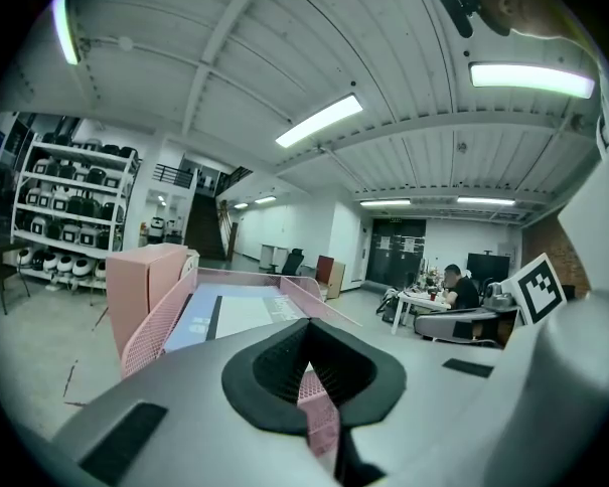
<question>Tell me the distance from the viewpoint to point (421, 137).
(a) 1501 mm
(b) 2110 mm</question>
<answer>(a) 1501 mm</answer>
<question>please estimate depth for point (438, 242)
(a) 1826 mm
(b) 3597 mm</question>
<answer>(b) 3597 mm</answer>
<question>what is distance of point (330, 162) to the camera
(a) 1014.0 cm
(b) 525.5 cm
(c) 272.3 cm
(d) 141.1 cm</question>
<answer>(c) 272.3 cm</answer>
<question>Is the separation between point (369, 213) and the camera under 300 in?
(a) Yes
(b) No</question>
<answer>(a) Yes</answer>
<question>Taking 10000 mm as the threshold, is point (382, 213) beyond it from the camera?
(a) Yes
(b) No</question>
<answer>(b) No</answer>
